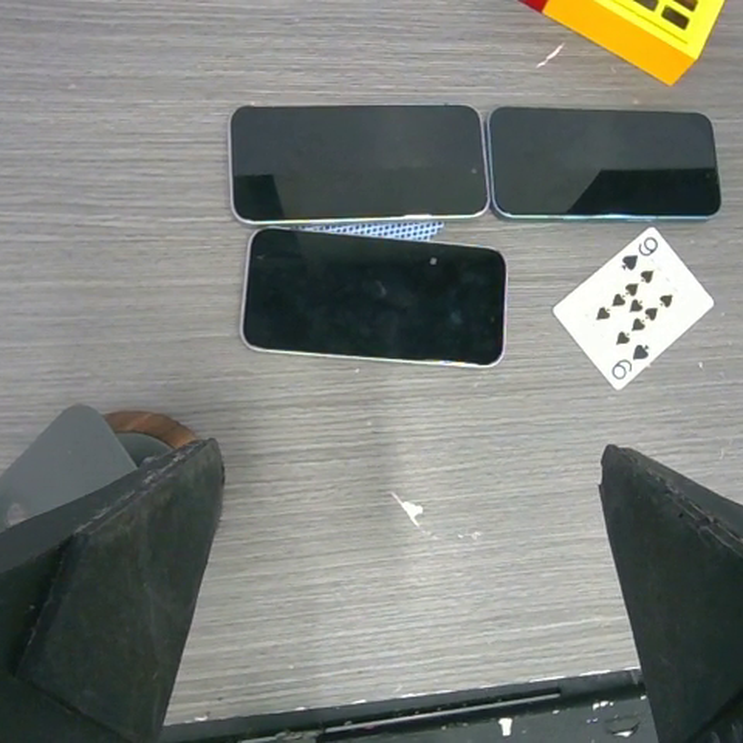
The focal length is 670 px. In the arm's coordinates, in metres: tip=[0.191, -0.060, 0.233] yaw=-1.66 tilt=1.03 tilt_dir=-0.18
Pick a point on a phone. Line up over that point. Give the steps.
Phone: at (364, 297)
Spot straight below the gripper: (351, 467)
Offset right in the image ≈ 0.006 m
Offset up in the image ≈ 0.094 m
Image right, in the arm's axes = (cos(yaw), sin(yaw)) = (cos(-1.66), sin(-1.66)) = (-0.089, -0.996)
Image up, in the arm's axes = (-sin(yaw), cos(yaw)) = (0.996, -0.089)
Move = offset right × image right + offset up × image up = 0.006 × (-0.089, -0.996) + 0.094 × (0.996, -0.089) = (0.093, -0.014) m
New position = tip + move = (0.191, -0.060) + (0.093, -0.014) = (0.284, -0.074) m
Length of the move = √(0.093² + (-0.014)²) = 0.094 m
Lined up already (within 0.02 m)? 0.094 ≥ 0.02, so no
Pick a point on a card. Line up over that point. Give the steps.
Card: at (641, 301)
Spot straight below the gripper: (351, 467)
Offset right in the image ≈ 0.175 m
Offset up in the image ≈ 0.100 m
Image right, in the arm's axes = (cos(yaw), sin(yaw)) = (cos(-1.66), sin(-1.66)) = (-0.089, -0.996)
Image up, in the arm's axes = (-sin(yaw), cos(yaw)) = (0.996, -0.089)
Move = offset right × image right + offset up × image up = 0.175 × (-0.089, -0.996) + 0.100 × (0.996, -0.089) = (0.084, -0.183) m
New position = tip + move = (0.191, -0.060) + (0.084, -0.183) = (0.275, -0.243) m
Length of the move = √(0.084² + (-0.183)²) = 0.201 m
Lined up already (within 0.02 m)? 0.201 ≥ 0.02, so no
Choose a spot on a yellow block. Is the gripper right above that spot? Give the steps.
Yellow block: at (655, 37)
Spot straight below the gripper: (351, 467)
Offset right in the image ≈ 0.177 m
Offset up in the image ≈ 0.255 m
Image right, in the arm's axes = (cos(yaw), sin(yaw)) = (cos(-1.66), sin(-1.66)) = (-0.089, -0.996)
Image up, in the arm's axes = (-sin(yaw), cos(yaw)) = (0.996, -0.089)
Move = offset right × image right + offset up × image up = 0.177 × (-0.089, -0.996) + 0.255 × (0.996, -0.089) = (0.238, -0.199) m
New position = tip + move = (0.191, -0.060) + (0.238, -0.199) = (0.429, -0.259) m
Length of the move = √(0.238² + (-0.199)²) = 0.310 m
Lined up (within 0.02 m)? 0.310 ≥ 0.02, so no
